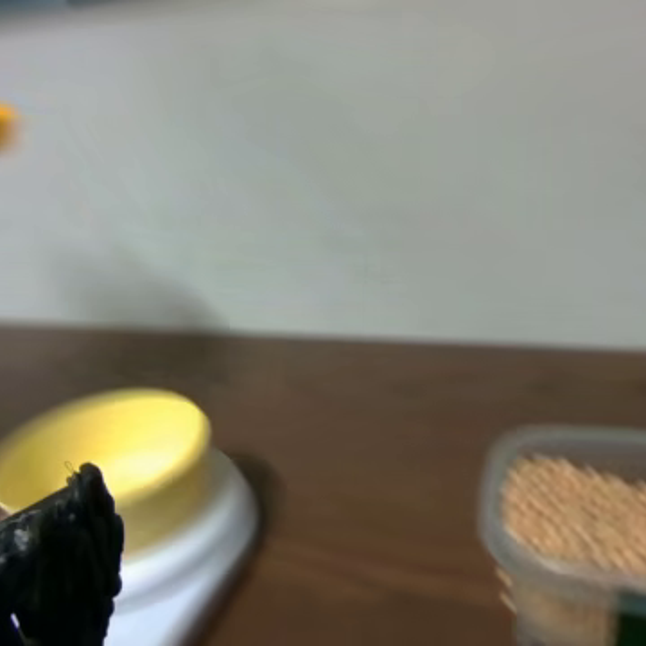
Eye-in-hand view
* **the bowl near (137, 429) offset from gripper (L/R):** 0.18 metres left.
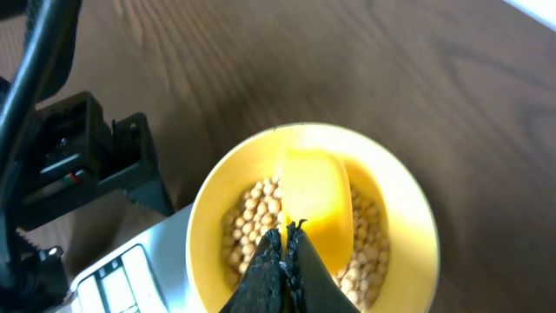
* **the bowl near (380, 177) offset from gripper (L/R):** 0.06 metres right.
